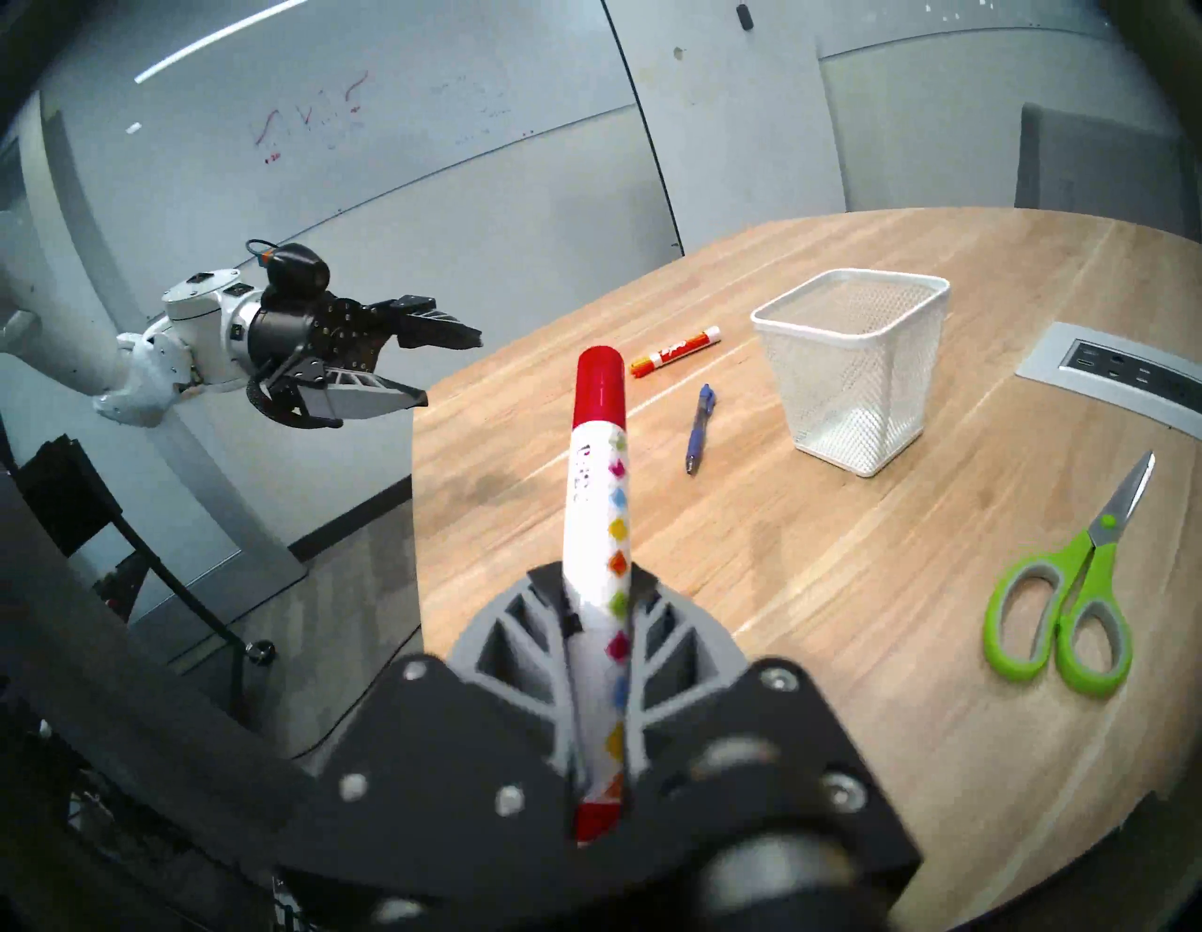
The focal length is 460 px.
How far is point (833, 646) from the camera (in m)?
0.214
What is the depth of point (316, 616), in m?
1.658
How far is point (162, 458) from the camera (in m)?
1.500
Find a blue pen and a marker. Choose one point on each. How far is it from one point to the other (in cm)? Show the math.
Blue pen: pixel (707, 399), depth ≈ 43.9 cm
Marker: pixel (598, 454), depth ≈ 12.6 cm
Gap across the image ≈ 12.0 cm
Depth gap = 43.9 - 12.6 = 31.3 cm
Straight-line distance = √(gap across the image² + depth gap²) = √(12.0² + 31.3²) = 33.5 cm
